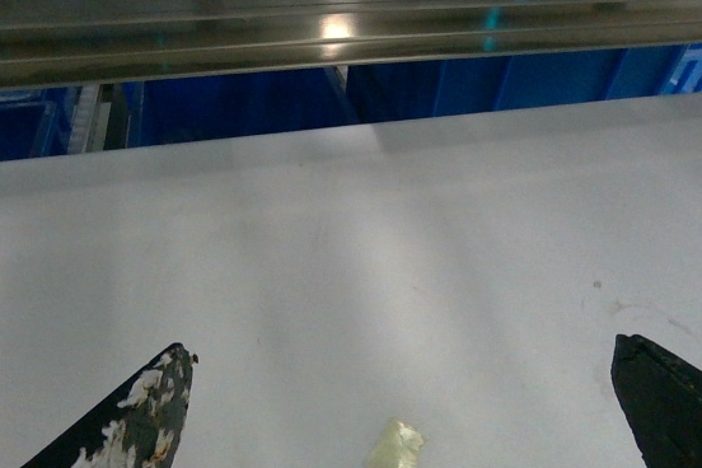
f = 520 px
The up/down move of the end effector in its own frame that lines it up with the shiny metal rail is 43 mm up.
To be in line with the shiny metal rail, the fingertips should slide 152 mm to the left.
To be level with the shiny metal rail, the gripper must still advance 198 mm.
